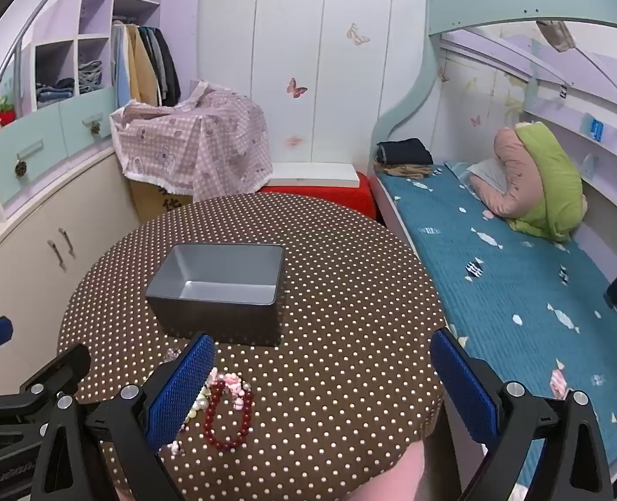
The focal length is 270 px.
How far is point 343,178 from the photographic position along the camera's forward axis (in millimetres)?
1528

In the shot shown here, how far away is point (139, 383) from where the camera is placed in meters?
0.23

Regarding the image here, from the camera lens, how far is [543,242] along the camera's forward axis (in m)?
1.00

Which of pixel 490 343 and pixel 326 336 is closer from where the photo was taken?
pixel 326 336

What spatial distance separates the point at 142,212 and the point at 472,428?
140.0 cm

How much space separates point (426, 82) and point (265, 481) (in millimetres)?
1892

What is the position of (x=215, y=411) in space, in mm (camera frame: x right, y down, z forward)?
(-91, 153, 214)

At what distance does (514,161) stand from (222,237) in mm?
1427

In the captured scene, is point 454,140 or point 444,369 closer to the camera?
point 444,369

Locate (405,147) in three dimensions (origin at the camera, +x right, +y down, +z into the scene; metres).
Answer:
(0.572, -0.618, 1.452)

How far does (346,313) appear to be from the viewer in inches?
12.53

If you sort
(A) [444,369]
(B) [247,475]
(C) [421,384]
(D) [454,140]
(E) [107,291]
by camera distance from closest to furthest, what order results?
(A) [444,369] < (B) [247,475] < (C) [421,384] < (E) [107,291] < (D) [454,140]

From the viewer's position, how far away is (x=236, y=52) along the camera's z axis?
127.9cm

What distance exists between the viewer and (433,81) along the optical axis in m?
1.32

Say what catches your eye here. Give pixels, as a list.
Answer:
- red bracelet (228, 415)

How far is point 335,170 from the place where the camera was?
162.3 cm

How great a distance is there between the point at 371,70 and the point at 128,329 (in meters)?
1.73

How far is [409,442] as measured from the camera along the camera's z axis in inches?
7.41
